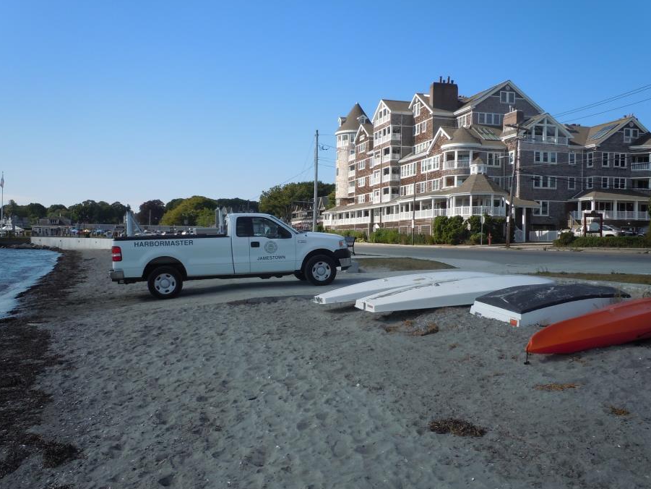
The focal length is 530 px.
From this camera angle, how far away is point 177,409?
17.6 ft

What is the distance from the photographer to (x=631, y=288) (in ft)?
34.8

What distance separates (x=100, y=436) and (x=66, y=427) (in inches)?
19.4

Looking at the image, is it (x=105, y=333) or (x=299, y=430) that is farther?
(x=105, y=333)

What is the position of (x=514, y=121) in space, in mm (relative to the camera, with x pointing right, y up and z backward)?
(19740, 12820, -56005)

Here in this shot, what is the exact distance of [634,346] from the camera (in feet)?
19.6

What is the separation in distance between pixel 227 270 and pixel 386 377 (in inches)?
308

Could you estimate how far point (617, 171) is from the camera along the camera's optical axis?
59.5 metres

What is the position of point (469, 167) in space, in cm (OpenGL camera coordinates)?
(1502, 804, -5586)

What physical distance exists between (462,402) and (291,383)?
1.88m

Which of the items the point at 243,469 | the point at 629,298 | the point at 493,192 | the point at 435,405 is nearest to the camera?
the point at 243,469

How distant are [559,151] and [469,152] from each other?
33.0 feet

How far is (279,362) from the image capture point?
267 inches

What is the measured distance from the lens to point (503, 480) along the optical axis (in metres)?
3.68

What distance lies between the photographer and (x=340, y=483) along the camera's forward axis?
3.76 meters

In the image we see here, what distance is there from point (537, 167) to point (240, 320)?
2096 inches

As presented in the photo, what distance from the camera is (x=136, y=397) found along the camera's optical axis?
581cm

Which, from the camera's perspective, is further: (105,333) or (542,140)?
(542,140)

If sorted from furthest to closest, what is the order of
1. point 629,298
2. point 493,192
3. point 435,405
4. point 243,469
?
point 493,192 > point 629,298 > point 435,405 > point 243,469

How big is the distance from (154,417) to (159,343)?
3098 mm

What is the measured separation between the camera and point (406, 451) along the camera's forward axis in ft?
13.8

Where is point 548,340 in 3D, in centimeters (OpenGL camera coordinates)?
(245, -105, -588)

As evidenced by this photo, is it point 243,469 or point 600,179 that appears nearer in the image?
point 243,469
